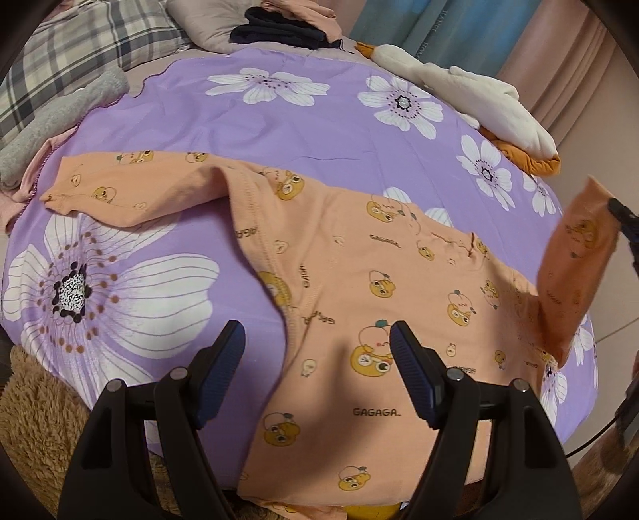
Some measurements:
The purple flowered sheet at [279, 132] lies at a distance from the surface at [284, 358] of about 0.28m.
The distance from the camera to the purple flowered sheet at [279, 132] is 0.29m.
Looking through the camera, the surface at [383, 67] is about 0.67m away.
